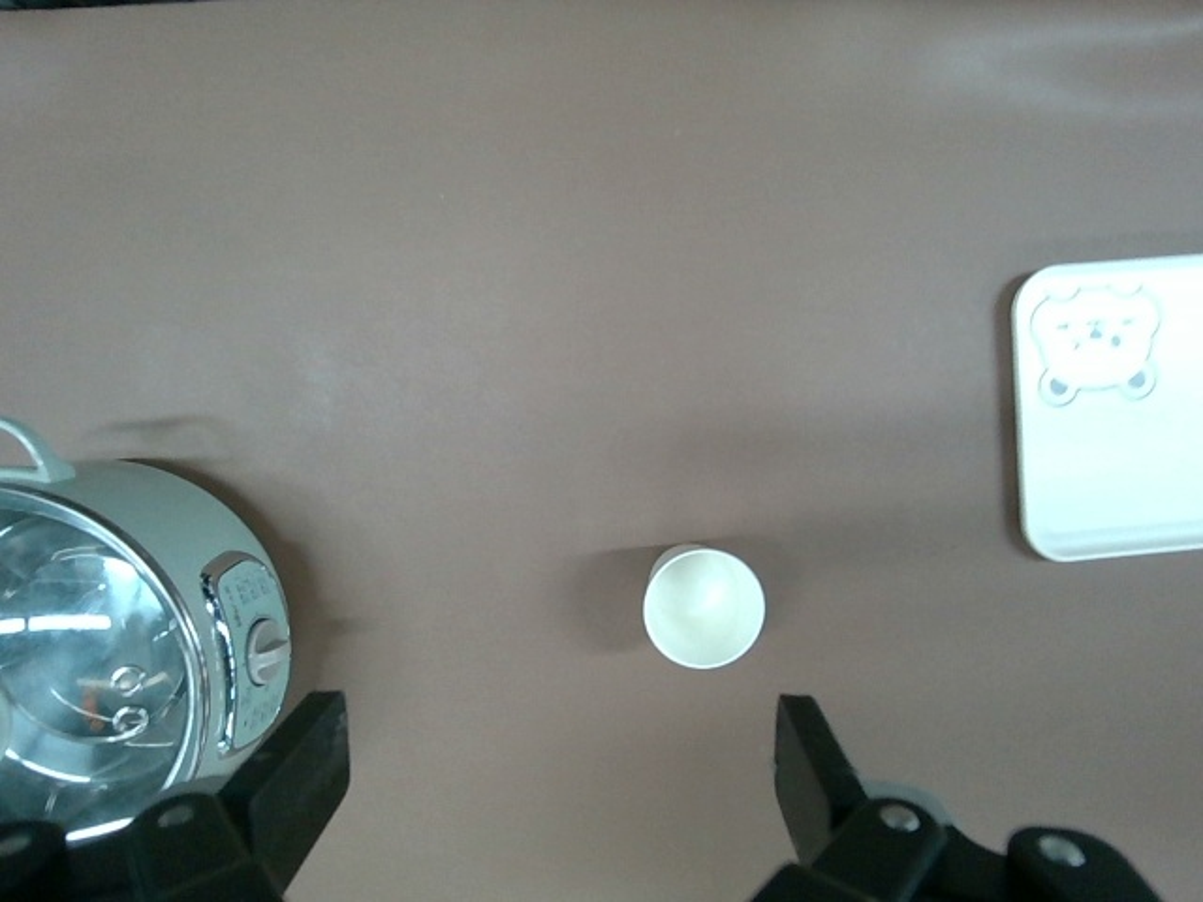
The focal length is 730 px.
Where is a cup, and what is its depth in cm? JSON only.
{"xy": [703, 600], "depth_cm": 48.8}
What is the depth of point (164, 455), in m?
0.52
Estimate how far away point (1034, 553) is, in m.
0.56
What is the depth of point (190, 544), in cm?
43.4
